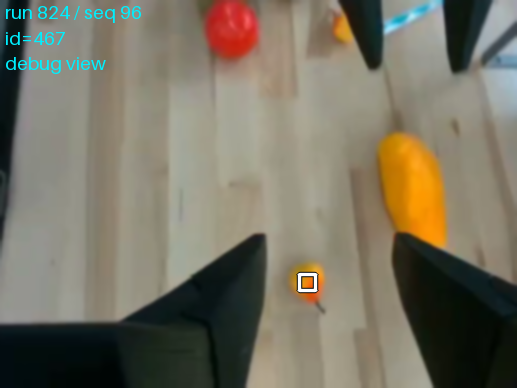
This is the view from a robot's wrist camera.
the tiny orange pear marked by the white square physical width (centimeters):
3
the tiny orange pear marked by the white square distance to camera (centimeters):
30
